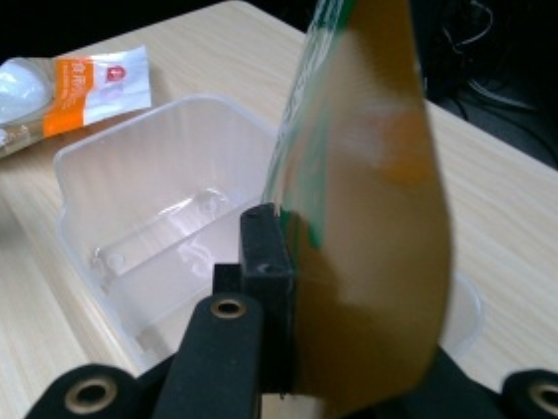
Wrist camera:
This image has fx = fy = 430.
- Find the tub. Give the pixel, then the depth in centimeters. Write n/a for anything that's not in the picture.
- [141, 207], 32.9 centimeters
